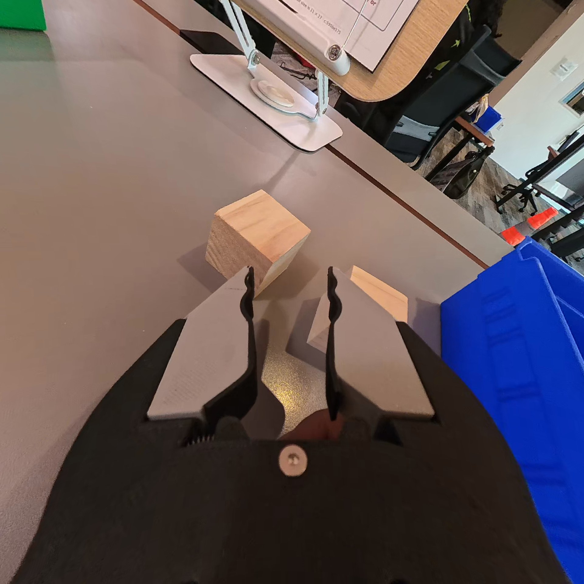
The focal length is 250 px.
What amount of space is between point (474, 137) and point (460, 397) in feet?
7.522

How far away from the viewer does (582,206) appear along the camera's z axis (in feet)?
1.729

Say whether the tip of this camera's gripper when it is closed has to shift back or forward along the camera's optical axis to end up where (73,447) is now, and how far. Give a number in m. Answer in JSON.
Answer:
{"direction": "back", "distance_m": 0.098}

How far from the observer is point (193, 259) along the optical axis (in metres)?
0.189

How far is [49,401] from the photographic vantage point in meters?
0.117

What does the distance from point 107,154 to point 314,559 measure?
0.281 metres

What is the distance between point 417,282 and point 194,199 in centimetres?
26.4

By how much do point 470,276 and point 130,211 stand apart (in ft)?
1.406

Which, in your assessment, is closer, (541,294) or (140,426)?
(140,426)

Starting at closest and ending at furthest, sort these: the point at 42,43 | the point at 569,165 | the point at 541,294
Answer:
the point at 541,294
the point at 42,43
the point at 569,165

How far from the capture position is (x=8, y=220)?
5.92 inches

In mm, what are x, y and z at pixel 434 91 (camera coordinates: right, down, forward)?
(655, -920, 1126)

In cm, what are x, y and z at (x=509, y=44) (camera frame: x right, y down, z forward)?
(412.6, -467.9, 463.9)

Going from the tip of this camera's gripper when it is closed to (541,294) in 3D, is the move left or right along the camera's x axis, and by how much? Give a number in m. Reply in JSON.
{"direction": "right", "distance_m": 0.182}

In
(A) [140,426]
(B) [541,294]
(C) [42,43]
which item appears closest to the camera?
(A) [140,426]

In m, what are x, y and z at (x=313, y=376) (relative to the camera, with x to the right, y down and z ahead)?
(0.016, 0.062, 0.180)

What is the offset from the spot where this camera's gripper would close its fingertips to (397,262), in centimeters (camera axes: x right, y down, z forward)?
(13.2, -2.3, 15.2)

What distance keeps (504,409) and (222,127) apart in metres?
0.384

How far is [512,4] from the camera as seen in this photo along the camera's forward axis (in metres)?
4.486

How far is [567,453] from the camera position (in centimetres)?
12.3

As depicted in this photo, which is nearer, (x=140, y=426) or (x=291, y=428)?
(x=140, y=426)

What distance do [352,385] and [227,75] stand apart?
47.9 centimetres

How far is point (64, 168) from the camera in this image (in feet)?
0.604

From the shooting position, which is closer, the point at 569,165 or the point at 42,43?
the point at 42,43

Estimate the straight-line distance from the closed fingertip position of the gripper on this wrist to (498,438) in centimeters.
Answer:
11.8

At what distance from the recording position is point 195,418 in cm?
6.1

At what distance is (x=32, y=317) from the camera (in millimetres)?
131
